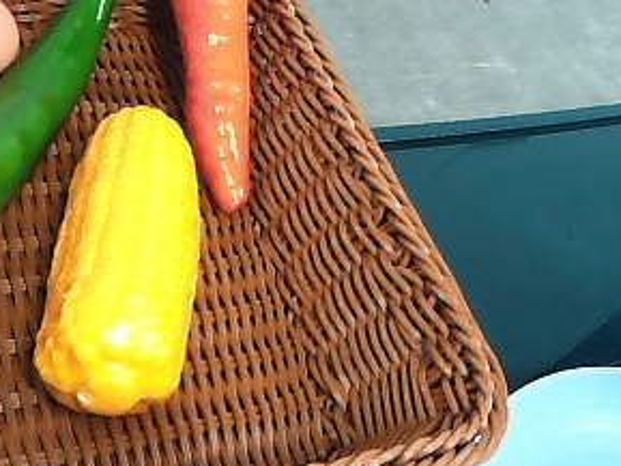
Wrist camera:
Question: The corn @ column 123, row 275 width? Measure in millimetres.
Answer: About 45 millimetres across.

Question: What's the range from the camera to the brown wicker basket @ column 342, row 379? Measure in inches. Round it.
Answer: About 14 inches from the camera.

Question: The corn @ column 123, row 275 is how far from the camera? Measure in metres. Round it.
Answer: Roughly 0.30 metres from the viewpoint.

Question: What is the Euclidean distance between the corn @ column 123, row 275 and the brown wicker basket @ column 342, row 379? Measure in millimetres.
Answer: Approximately 93 millimetres.

